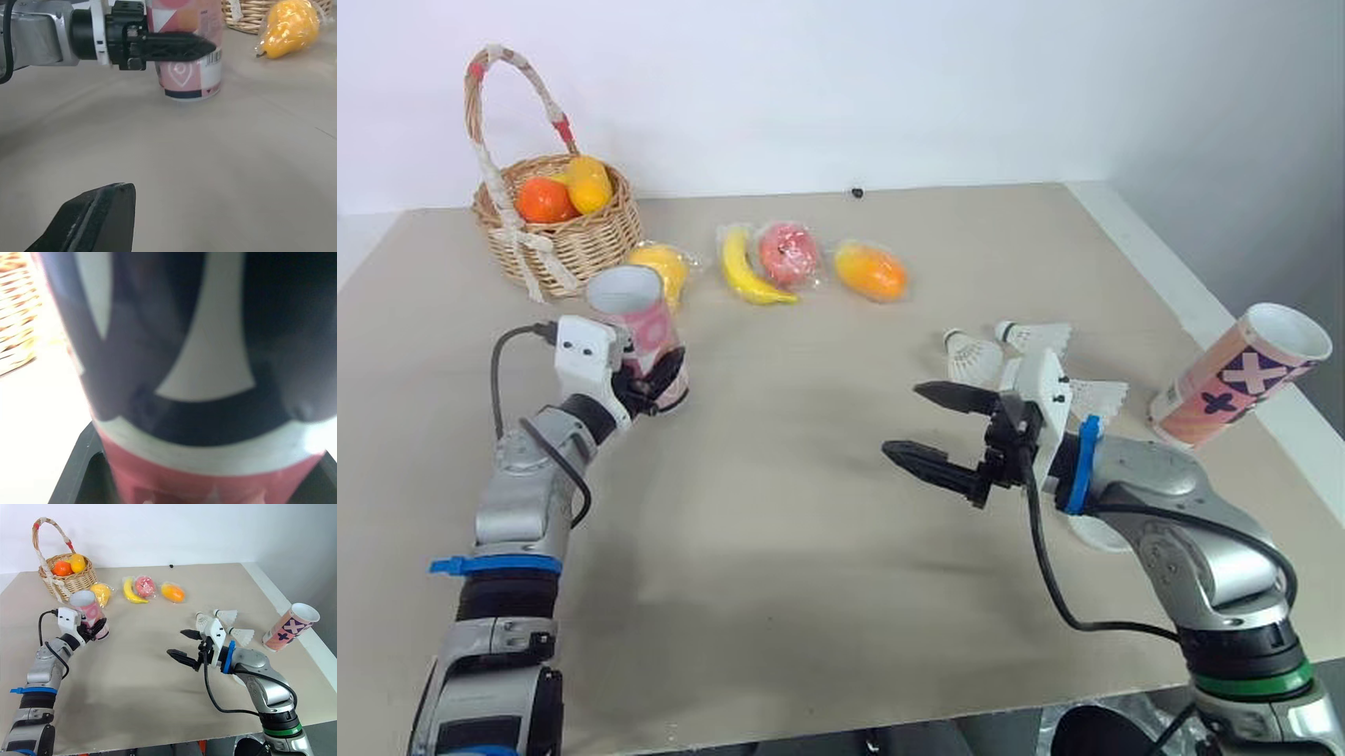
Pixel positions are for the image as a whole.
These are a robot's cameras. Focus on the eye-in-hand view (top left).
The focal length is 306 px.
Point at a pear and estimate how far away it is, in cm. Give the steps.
Pixel: (289, 25)
Opposite edges: (265, 21), (317, 38)
Apparent size = sqrt((317 - 265)^2 + (38 - 21)^2) = 55 px
Real size ≈ 6.9 cm
Distance = focal length * real size / apparent size = 306 * 6.9 / 55 = 38.4 cm
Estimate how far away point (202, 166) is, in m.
0.238
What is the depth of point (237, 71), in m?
0.376
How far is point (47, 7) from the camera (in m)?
0.273
